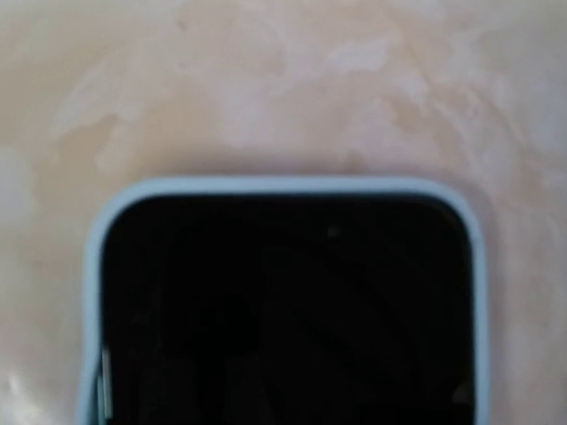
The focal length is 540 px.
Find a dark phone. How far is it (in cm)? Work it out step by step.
Location: (275, 318)
Endpoints: (103, 319), (471, 319)
Size in pixels = 471 - 103 = 368 px
Physical size ≈ 7.3 cm
Depth = focal length × physical size / size in pixels = 540 × 7.3 / 368 = 10.7 cm
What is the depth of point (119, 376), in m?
0.10
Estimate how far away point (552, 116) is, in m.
0.12
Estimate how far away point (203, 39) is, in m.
0.11
